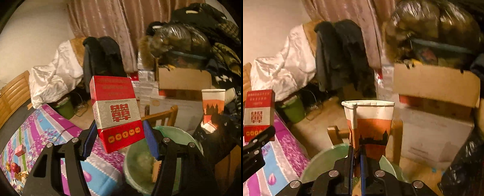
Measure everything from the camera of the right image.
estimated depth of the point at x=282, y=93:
119 cm.
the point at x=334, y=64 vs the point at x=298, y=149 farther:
The point at x=334, y=64.
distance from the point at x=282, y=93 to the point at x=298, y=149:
107 cm.
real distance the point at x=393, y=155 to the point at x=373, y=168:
40 cm.
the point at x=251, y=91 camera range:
15 cm.
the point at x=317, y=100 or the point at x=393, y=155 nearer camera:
The point at x=393, y=155.
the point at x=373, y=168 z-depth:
9 cm.
